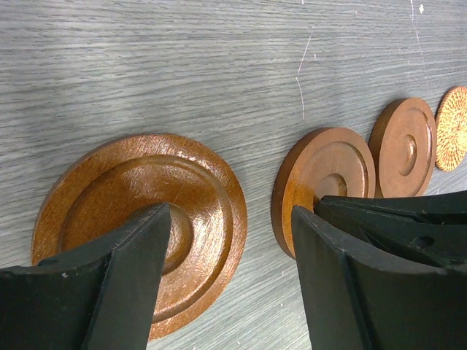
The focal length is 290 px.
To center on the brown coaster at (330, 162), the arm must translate right.
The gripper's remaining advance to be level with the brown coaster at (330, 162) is 6cm.
